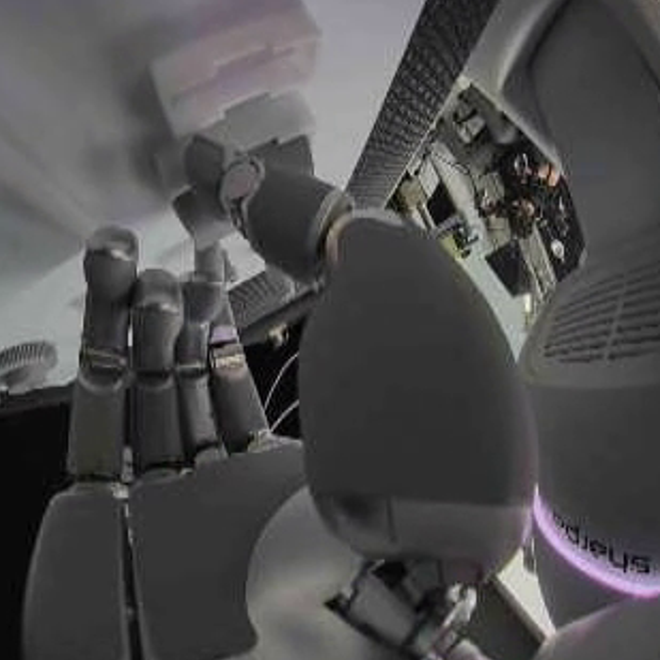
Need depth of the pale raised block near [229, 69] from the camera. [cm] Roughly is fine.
around 7 cm
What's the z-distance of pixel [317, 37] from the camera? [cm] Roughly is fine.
around 8 cm
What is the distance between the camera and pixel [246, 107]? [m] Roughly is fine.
around 0.09 m
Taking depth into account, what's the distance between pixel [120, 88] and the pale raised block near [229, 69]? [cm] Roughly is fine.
around 4 cm
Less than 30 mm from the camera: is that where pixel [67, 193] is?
no
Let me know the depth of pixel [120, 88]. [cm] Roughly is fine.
around 6 cm
